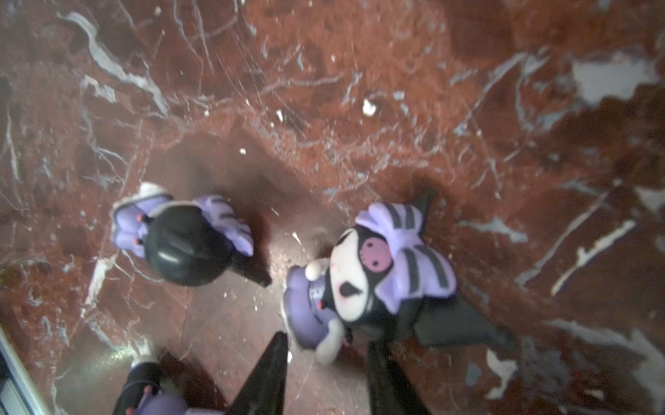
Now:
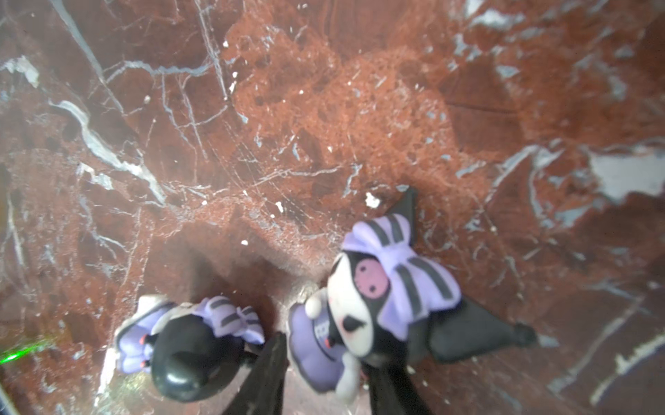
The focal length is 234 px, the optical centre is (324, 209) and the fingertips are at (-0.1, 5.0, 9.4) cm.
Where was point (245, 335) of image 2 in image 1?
[236, 242]
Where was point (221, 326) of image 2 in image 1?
[219, 218]
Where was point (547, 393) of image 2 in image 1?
[513, 285]
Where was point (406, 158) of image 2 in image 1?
[405, 66]
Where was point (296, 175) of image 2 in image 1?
[298, 84]
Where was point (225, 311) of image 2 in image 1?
[223, 208]
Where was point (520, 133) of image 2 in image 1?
[512, 42]
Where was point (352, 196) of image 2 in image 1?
[350, 104]
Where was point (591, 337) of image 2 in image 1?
[557, 232]
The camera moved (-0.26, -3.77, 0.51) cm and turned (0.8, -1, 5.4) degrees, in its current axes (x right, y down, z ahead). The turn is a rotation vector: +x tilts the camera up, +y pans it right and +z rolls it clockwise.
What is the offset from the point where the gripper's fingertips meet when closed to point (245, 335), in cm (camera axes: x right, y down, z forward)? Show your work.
Match in image 1: (236, 242)
Lens distortion: small
Without the rotation = (236, 242) rotated by (-0.8, 1, -5.4) degrees = (244, 253)
Disparity in y = 253 - 335 = -82 px
Pixels from centre = 253 - 209 = 44 px
Depth = (focal length × move down - pixels from centre × move ahead) / disparity = (234 × (-3.77) - 44 × 0.51) / (-82) = (-882.18 - 22.44) / (-82) = -904.62 / (-82) = 11.0 cm
Right of the camera ≈ -3.7 cm
Down from the camera ≈ 5.6 cm
From the fingertips = (right, down, depth) - fingertips = (-3.7, 5.6, 11.0) - (-0.1, 5.0, 9.4) = (-3.6, 0.6, 1.6) cm
Between the fingers? maybe
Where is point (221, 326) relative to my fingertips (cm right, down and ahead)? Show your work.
Match in image 1: (219, 218)
Lens distortion: small
Without the rotation = (219, 218) rotated by (-0.8, 1, -5.4) degrees = (225, 231)
Disparity in y = 231 - 326 = -95 px
Pixels from centre = 231 - 209 = 22 px
Depth = (focal length × move down - pixels from centre × move ahead) / disparity = (234 × (-3.77) - 22 × 0.51) / (-95) = (-882.18 - 11.22) / (-95) = -893.4 / (-95) = 9.4 cm
Right of the camera ≈ -4.1 cm
Down from the camera ≈ 4.4 cm
From the fingertips = (right, down, depth) - fingertips = (-4.1, 4.4, 9.4) - (-0.1, 5.0, 9.4) = (-4.0, -0.6, 0.0) cm
Between the fingers? maybe
